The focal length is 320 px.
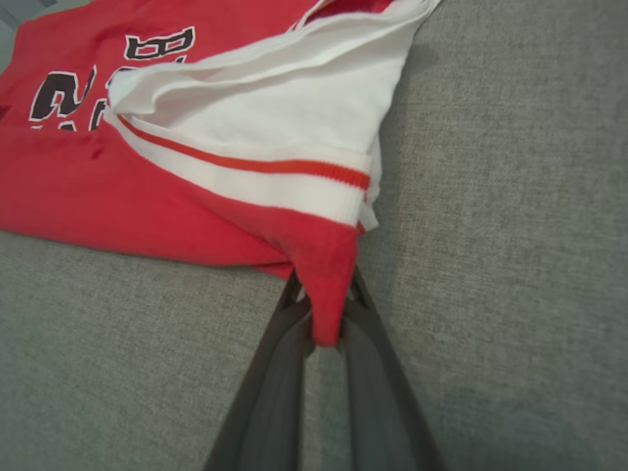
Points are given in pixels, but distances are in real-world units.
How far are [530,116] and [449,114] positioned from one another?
0.03 meters

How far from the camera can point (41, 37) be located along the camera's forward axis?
290 mm

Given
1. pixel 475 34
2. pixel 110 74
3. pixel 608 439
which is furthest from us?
pixel 110 74

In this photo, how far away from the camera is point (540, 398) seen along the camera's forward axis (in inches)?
3.37

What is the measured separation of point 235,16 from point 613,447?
0.24m

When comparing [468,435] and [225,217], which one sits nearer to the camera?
[468,435]

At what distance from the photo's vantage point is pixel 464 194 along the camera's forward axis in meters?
0.11

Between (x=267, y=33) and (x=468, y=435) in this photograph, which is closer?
(x=468, y=435)

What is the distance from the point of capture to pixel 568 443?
0.265ft

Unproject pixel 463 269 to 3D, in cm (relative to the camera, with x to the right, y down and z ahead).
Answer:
(4.7, 1.1, 10.2)

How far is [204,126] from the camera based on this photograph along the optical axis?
0.13 meters

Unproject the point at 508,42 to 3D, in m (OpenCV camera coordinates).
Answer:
(0.078, -0.077, 0.127)

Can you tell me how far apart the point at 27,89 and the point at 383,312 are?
13.04 inches

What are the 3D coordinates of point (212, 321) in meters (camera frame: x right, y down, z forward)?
(-0.039, 0.033, 0.125)

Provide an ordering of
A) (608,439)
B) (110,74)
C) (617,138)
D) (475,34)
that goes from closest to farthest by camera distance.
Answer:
(608,439)
(617,138)
(475,34)
(110,74)

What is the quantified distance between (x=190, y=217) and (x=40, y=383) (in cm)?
11.5

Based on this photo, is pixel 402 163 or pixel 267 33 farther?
pixel 267 33

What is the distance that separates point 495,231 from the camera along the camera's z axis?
4.04 inches

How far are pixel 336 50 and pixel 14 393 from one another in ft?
0.73

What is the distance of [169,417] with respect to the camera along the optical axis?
0.12 meters

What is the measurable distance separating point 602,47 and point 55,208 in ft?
0.84

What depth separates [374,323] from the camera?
0.244ft

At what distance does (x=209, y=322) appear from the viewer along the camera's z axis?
0.13m
